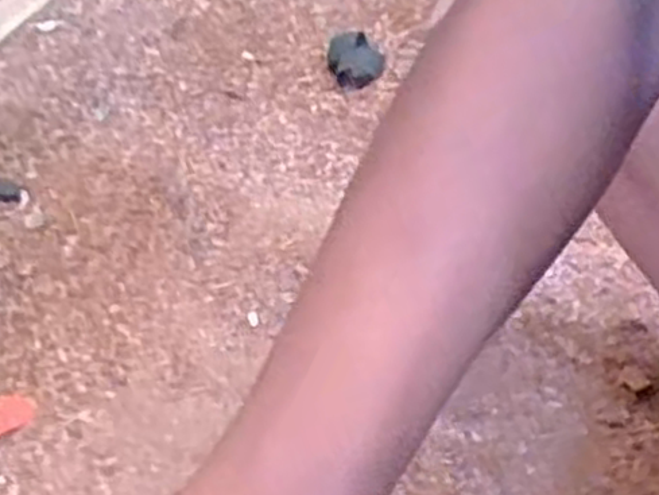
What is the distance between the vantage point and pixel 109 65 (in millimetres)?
1020

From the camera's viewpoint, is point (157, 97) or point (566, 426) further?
point (157, 97)

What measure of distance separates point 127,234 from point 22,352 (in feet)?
0.461

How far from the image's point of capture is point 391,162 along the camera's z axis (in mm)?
300

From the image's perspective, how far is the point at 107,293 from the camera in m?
0.758

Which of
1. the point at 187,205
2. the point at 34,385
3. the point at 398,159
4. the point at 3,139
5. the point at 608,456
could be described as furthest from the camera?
the point at 3,139

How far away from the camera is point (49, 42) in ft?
3.516

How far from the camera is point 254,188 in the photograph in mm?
859

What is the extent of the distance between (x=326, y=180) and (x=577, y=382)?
309mm

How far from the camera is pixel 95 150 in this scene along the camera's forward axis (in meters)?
0.922

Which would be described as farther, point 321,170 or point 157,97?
point 157,97

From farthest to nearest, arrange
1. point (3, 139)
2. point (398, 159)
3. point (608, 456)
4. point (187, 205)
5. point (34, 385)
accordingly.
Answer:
point (3, 139) → point (187, 205) → point (34, 385) → point (608, 456) → point (398, 159)

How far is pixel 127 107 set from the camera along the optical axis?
3.153ft

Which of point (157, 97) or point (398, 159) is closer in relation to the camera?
point (398, 159)

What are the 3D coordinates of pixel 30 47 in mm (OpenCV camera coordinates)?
(-318, -213, 1053)

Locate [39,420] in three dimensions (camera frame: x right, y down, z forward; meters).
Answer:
(-0.193, 0.115, 0.668)

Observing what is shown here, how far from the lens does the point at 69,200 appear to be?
2.789ft

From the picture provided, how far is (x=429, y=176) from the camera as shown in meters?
0.290

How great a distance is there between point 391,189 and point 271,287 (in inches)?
18.22

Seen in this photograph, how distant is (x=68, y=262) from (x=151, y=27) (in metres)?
0.404

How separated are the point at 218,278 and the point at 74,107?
0.964 ft

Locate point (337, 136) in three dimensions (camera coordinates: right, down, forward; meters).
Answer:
(0.008, -0.104, 0.907)

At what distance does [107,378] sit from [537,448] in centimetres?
29.9
